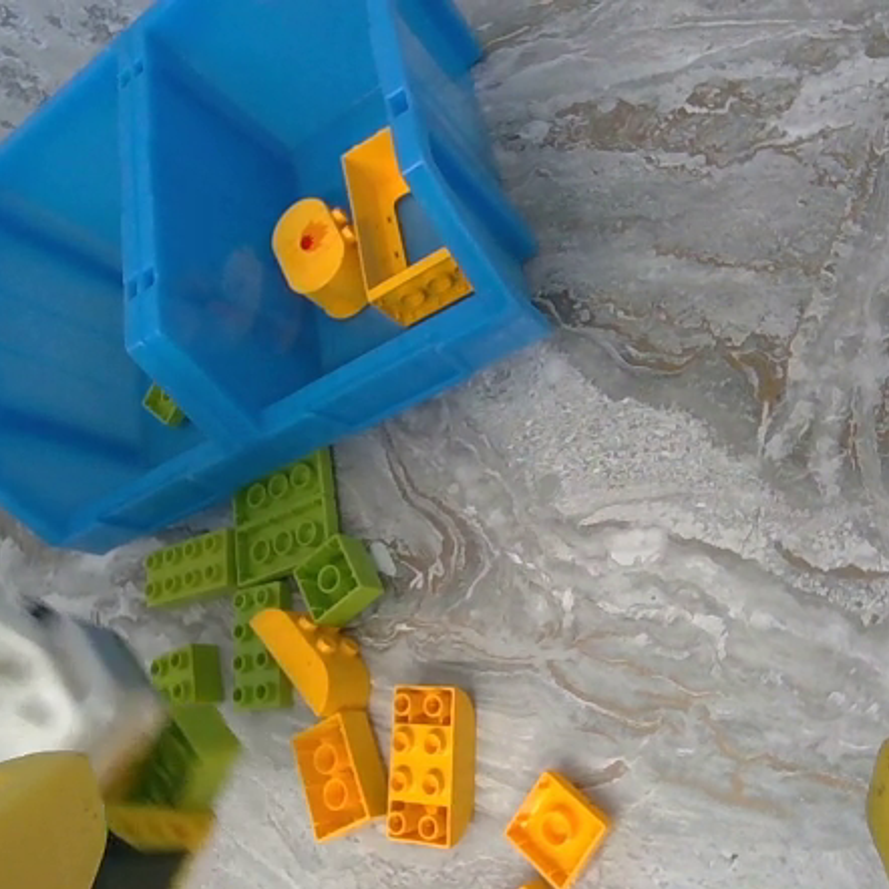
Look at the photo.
Suppose a toss meant for the small green lego @ [338, 578] hit the lime green brick @ [186, 773] instead. Did it go wide to the left or right of the target, as seen by the camera? left
Turn the image a quarter turn anticlockwise: which of the small green lego @ [338, 578] or the lime green brick @ [186, 773] is then nearer the right-hand edge? the lime green brick
Nudging the small green lego @ [338, 578] sideways with fingers on its left side in the camera's view: away from the gripper or toward the gripper? toward the gripper
Mirror this picture across its vertical midline: is the lime green brick @ [186, 773] now left or right of centre? right
